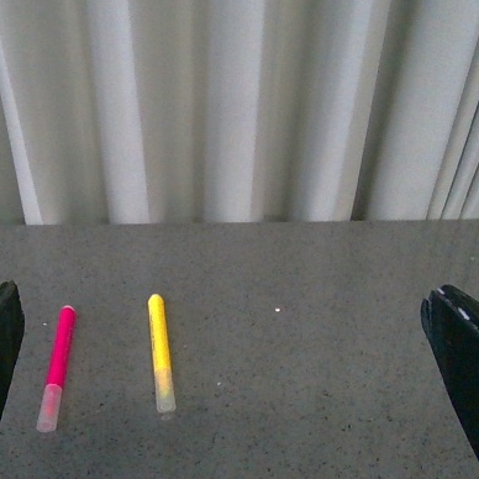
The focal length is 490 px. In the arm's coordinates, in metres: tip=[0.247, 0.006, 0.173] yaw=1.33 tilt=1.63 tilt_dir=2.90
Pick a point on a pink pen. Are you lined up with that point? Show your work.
Pink pen: pixel (58, 361)
Going straight down, the gripper lands: below the image
Error right in the image ≈ -0.123 m
Error up in the image ≈ 0.244 m
Image right, in the arm's axes = (cos(yaw), sin(yaw)) = (cos(1.33), sin(1.33)) = (0.238, 0.971)
Image up, in the arm's axes = (-sin(yaw), cos(yaw)) = (-0.971, 0.238)
Move = error right · image right + error up · image up = -0.123 · (0.238, 0.971) + 0.244 · (-0.971, 0.238) = (-0.266, -0.061) m
Target = tip + move = (0.247, 0.006) + (-0.266, -0.061) = (-0.019, -0.055) m
Length of the move = √((-0.266)² + (-0.061)²) = 0.273 m
Lined up (within 0.02 m)? 0.273 ≥ 0.02, so no
